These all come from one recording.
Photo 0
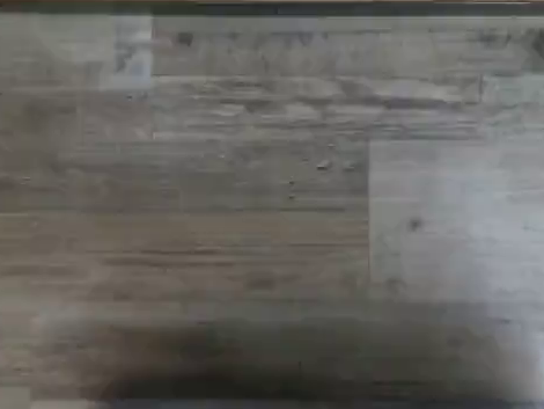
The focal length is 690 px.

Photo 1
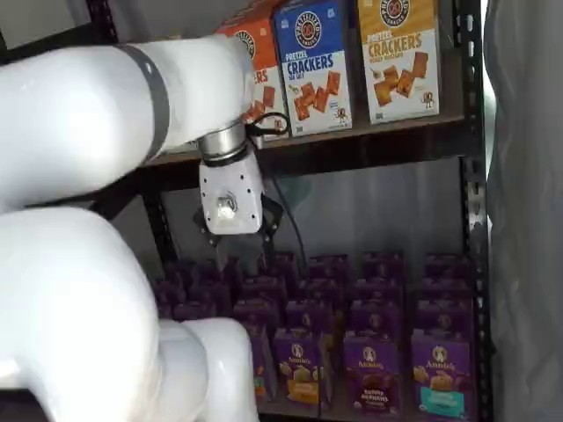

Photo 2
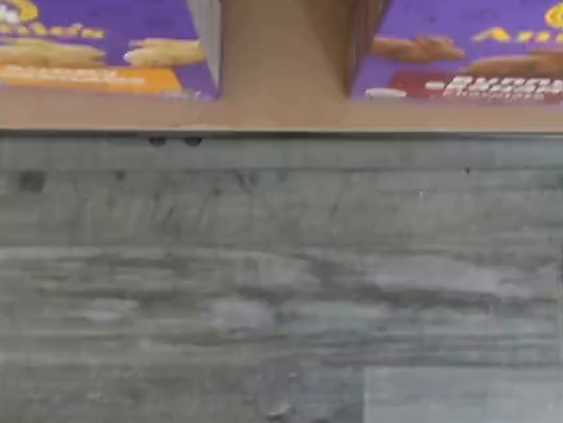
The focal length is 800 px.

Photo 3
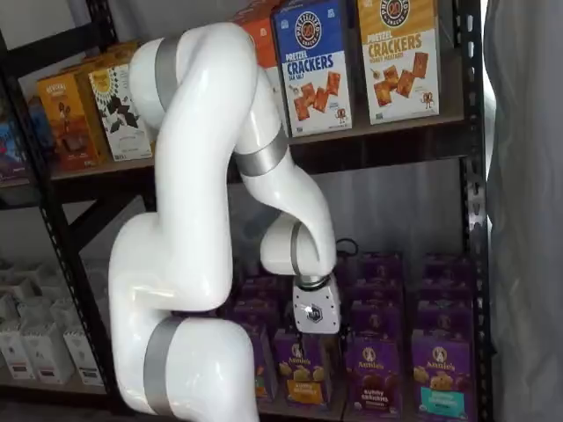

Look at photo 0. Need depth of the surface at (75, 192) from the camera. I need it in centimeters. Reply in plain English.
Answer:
I'd estimate 79.0 centimeters.
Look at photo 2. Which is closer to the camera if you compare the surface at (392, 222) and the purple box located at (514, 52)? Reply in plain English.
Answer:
I'd say the purple box located at (514, 52).
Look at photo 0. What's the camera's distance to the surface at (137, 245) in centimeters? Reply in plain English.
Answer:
It's roughly 78.9 centimeters from the lens.
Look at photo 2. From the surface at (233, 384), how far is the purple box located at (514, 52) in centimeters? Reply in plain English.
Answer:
approx 27.4 centimeters
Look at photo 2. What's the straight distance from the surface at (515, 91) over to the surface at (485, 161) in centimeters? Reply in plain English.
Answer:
The distance is about 12.2 centimeters.
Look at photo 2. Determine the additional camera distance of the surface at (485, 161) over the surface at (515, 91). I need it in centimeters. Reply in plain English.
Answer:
Approximately 11.8 centimeters.
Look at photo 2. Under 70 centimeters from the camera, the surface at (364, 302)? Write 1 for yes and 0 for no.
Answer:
1
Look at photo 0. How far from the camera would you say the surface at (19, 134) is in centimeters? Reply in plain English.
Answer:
79.1 centimeters, roughly.
